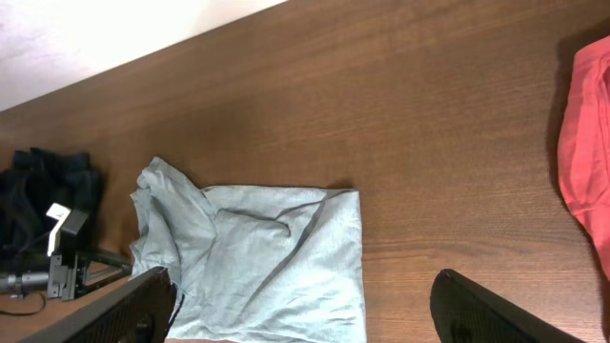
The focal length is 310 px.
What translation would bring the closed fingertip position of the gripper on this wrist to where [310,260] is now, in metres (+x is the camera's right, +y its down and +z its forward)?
(0.011, 0.085, 0.318)

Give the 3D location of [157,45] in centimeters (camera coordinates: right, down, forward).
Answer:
(-28.0, -24.3, 59.6)

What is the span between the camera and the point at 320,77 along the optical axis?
468 mm

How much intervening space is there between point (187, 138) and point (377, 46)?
1.152ft

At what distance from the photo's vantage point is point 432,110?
0.400 m

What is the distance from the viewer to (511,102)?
1.206 feet

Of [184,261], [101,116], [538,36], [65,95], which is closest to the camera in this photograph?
[538,36]

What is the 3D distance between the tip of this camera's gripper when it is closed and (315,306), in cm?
35.3

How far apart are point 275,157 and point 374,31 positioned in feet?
0.766

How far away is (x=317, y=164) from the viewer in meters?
0.448

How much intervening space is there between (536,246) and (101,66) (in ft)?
2.650

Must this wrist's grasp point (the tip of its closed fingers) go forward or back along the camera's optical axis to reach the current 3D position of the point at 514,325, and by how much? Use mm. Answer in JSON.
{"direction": "back", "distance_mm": 34}

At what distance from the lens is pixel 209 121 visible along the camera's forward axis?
53.6 cm

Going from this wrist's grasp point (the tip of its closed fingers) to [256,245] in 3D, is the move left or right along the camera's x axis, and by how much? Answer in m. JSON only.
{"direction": "left", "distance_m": 0.067}

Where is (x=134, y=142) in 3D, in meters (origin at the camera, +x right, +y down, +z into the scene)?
(-0.325, -0.055, 0.598)

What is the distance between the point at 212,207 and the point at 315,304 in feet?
0.729

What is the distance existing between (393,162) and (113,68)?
0.615m

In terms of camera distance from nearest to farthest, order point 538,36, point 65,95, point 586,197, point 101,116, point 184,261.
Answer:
point 586,197 → point 538,36 → point 184,261 → point 101,116 → point 65,95

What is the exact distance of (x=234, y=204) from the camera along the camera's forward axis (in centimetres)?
49.0

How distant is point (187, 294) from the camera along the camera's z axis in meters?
0.492

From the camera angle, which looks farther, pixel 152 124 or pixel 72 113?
pixel 72 113

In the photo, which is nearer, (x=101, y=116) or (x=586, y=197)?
(x=586, y=197)

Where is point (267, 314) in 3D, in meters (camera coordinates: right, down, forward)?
(-0.050, 0.206, 0.440)

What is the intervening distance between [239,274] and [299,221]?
0.125 m

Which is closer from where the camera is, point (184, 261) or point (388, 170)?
point (388, 170)

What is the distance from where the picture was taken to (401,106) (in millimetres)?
415

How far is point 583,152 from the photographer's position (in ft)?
1.041
